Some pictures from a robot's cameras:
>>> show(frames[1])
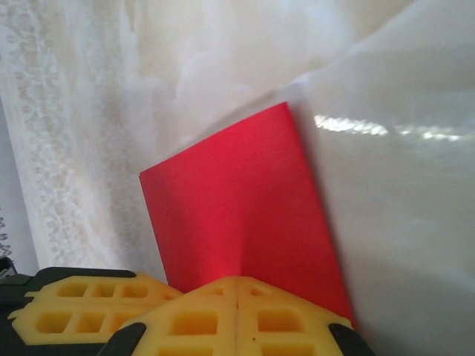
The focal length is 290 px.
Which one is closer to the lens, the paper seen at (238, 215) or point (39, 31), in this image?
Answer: the paper seen at (238, 215)
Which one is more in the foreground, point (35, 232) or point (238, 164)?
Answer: point (238, 164)
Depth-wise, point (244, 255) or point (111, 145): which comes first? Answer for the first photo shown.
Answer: point (244, 255)
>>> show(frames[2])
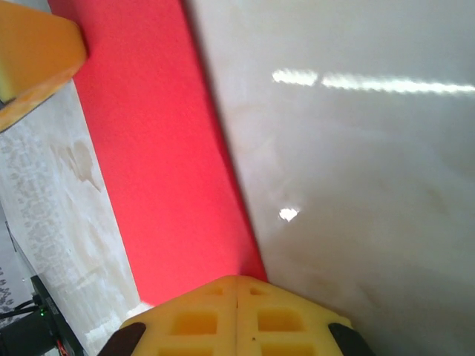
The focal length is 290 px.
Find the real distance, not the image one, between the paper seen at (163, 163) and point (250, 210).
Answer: 0.039 m
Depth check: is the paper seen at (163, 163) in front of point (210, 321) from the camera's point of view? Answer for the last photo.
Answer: no
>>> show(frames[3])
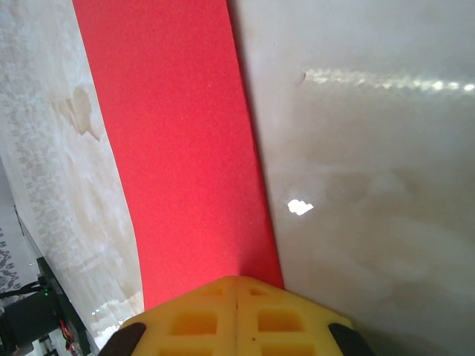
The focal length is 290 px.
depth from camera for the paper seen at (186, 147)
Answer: 0.091 m
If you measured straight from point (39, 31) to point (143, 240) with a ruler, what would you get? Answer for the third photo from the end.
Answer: 0.180 m
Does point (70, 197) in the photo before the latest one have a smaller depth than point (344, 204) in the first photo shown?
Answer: no
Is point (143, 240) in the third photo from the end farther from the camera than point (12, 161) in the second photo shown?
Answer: no
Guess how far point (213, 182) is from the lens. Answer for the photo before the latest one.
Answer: 0.085 m
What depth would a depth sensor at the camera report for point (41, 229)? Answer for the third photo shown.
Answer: 0.402 m
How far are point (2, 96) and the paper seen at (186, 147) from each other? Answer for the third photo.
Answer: 0.361 m
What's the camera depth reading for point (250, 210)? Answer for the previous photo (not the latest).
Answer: 0.080 m
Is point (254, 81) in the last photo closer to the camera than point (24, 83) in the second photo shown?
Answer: yes
